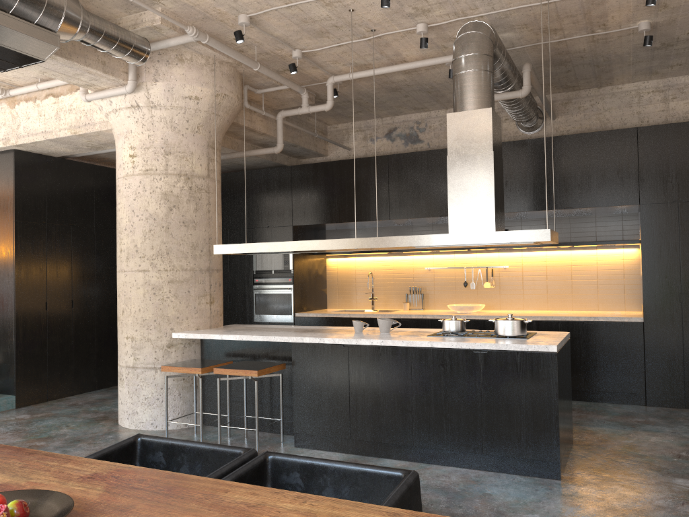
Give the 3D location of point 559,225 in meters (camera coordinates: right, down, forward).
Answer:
(2.80, -0.43, 7.78)

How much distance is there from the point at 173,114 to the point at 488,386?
12.8 ft

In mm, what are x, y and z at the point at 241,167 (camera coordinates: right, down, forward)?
(-1594, -1406, 9268)

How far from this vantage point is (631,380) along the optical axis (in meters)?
6.48

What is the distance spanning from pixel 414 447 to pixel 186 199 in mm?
3233

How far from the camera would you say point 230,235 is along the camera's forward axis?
881cm

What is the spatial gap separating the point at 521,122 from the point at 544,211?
3.94 feet

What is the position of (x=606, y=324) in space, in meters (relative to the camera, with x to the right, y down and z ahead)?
(2.90, 0.73, 6.60)

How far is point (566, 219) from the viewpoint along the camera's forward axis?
25.4 feet

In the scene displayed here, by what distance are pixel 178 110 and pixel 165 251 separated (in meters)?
1.39

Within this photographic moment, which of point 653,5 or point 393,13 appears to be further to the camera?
point 393,13

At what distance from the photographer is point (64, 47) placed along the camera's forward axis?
497 cm

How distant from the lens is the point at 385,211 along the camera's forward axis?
7751 mm

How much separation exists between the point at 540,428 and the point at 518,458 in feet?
0.91

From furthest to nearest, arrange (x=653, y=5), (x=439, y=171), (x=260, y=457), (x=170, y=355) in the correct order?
(x=439, y=171), (x=170, y=355), (x=653, y=5), (x=260, y=457)

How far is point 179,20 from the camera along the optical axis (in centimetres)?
532

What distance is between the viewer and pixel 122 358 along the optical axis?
599 cm

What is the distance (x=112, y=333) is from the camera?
323 inches

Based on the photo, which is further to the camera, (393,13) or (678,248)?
(678,248)

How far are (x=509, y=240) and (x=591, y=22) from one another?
2.53 m

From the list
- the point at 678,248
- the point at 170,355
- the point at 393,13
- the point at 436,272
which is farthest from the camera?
the point at 436,272

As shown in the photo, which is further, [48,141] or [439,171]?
[439,171]

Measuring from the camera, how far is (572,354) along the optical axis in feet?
22.1
